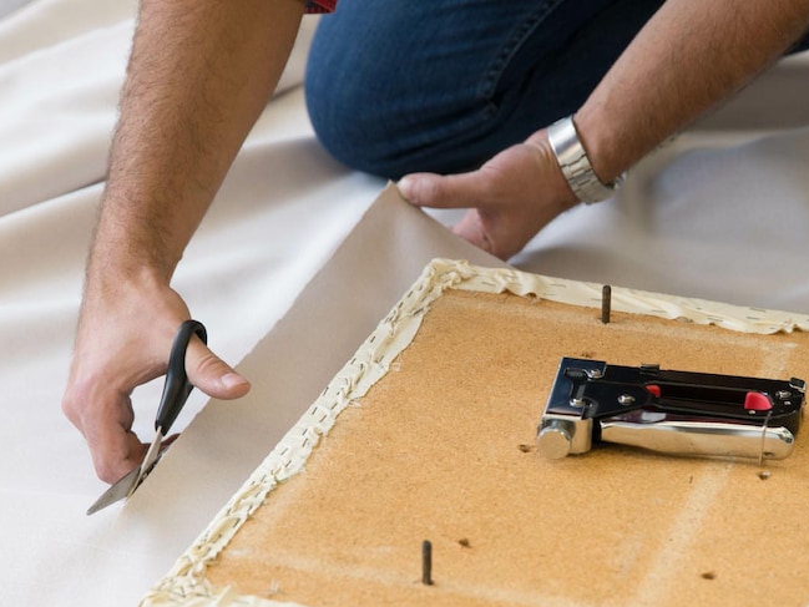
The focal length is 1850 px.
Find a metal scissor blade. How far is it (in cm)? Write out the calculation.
Position in the image: (131, 477)
Edges: (90, 514), (161, 431)
Apparent size = sqrt((161 - 90)**2 + (514 - 431)**2) = 109 px
Physical size ~ 7.0 cm
Depth = focal length * physical size / apparent size = 1850 * 7.0 / 109 = 118.8 cm
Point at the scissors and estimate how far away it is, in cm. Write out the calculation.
Position in the image: (165, 415)
Edges: (92, 512), (200, 323)
Apparent size = sqrt((200 - 92)**2 + (512 - 323)**2) = 218 px
Physical size ~ 13.9 cm
Depth = focal length * physical size / apparent size = 1850 * 13.9 / 218 = 118.0 cm
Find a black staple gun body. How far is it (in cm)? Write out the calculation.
Position in the image: (670, 410)
Edges: (547, 408), (799, 415)
Apparent size = sqrt((799 - 547)**2 + (415 - 408)**2) = 252 px
Physical size ~ 15.6 cm
Depth = focal length * physical size / apparent size = 1850 * 15.6 / 252 = 114.5 cm
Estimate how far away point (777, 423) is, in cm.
114.3
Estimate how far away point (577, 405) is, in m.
1.15
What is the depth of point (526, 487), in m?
1.12
